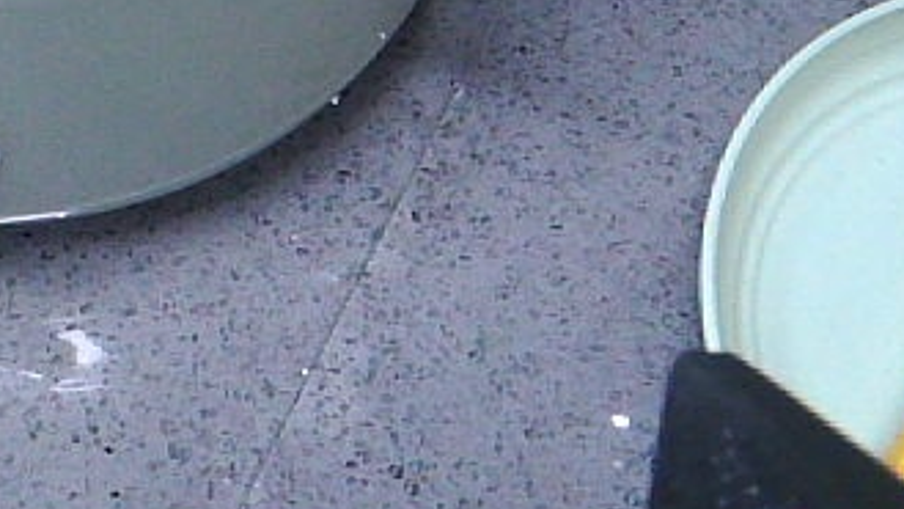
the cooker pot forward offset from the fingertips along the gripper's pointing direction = 0.156 m
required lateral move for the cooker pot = left
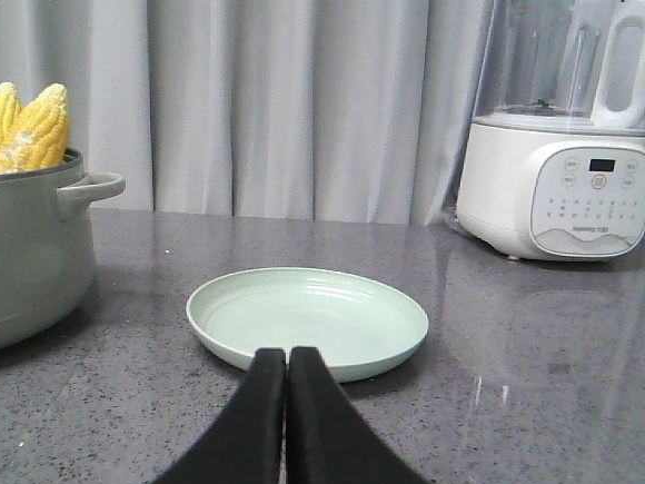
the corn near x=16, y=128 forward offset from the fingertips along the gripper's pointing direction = 0.352 m
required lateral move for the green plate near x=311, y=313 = right
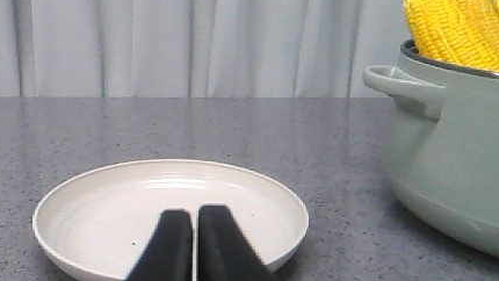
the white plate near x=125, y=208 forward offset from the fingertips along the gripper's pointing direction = 0.296 m
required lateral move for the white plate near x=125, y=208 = left
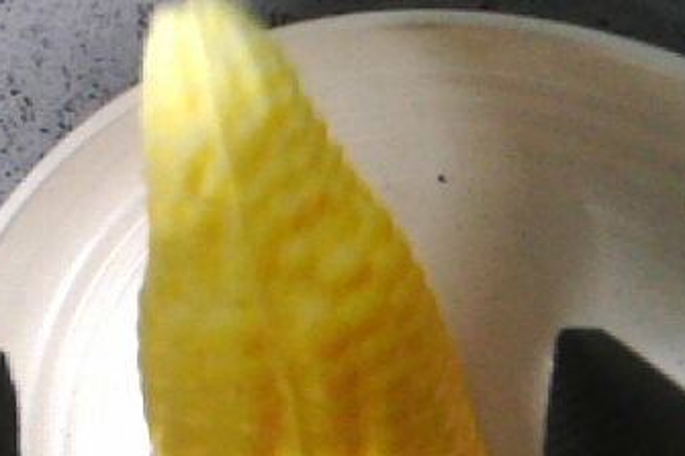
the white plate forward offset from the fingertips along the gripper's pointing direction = 0.040 m
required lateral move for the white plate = right
